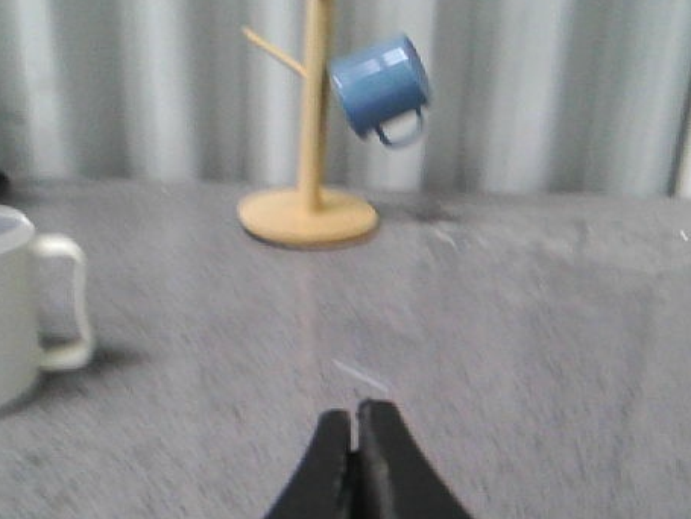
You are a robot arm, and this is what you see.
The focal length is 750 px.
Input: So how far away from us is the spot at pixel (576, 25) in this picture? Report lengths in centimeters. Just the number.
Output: 76.1
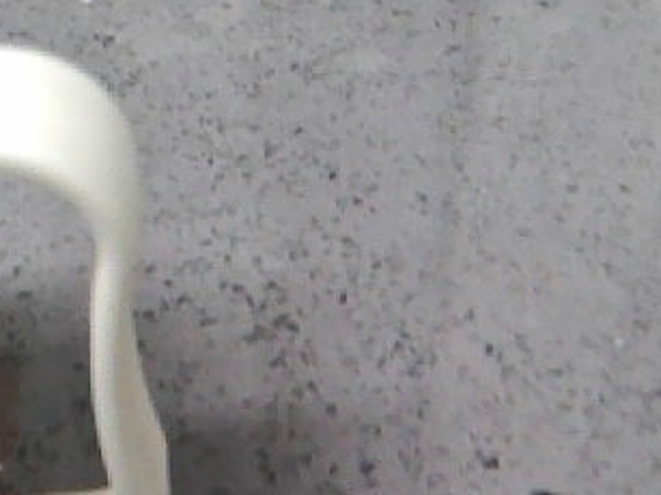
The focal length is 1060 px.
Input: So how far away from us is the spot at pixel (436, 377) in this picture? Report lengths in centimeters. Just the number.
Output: 18.6
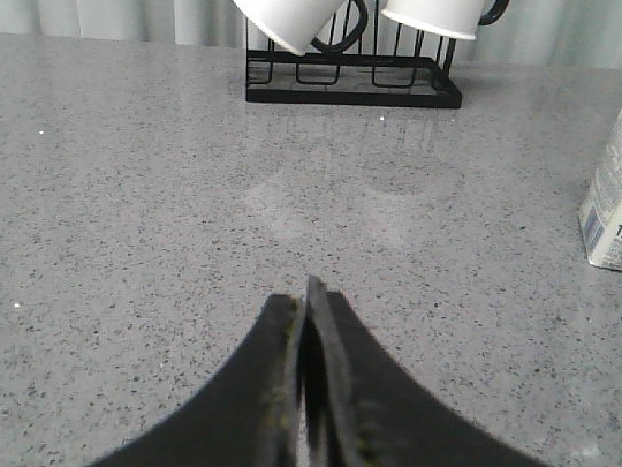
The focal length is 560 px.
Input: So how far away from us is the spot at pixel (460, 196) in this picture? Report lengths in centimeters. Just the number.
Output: 43.6
